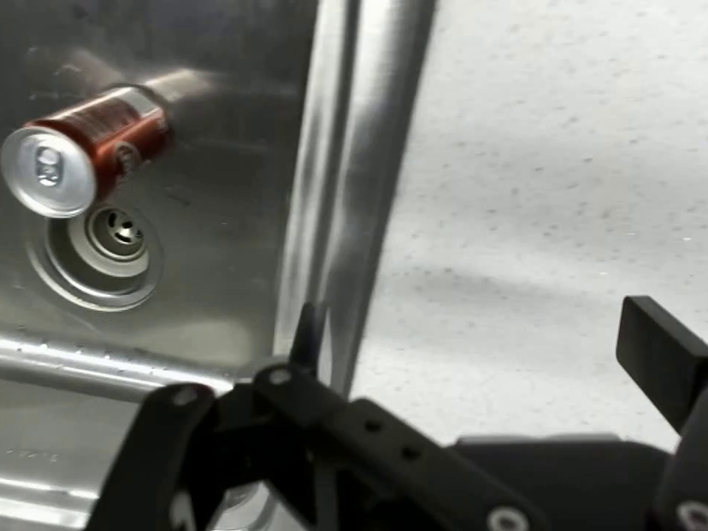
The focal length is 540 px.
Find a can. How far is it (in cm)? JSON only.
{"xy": [78, 150], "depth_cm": 29.8}
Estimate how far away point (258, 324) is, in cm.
46.9
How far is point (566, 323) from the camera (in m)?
0.30
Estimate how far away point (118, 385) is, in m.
0.47
